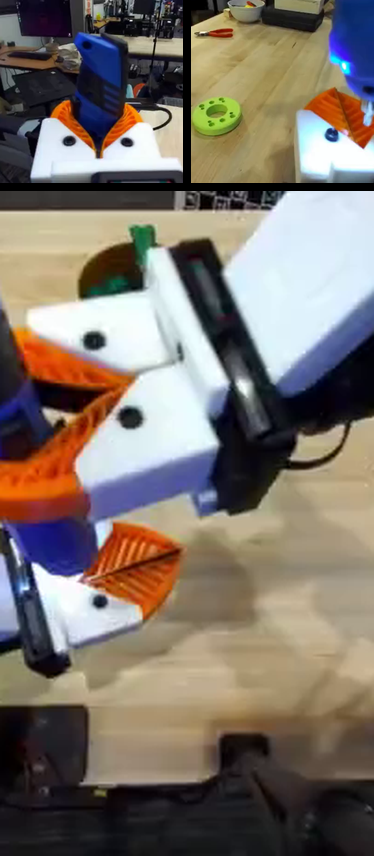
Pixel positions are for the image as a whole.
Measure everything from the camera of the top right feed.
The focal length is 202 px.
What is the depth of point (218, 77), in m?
0.504
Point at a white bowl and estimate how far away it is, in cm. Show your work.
Pixel: (246, 8)
Edges: (230, 10), (261, 10)
Size in pixels = 261 - 230 = 31 px
Physical size ≈ 12.7 cm
Depth = focal length * physical size / size in pixels = 202 * 12.7 / 31 = 82.8 cm
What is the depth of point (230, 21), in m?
0.863
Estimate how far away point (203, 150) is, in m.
0.329
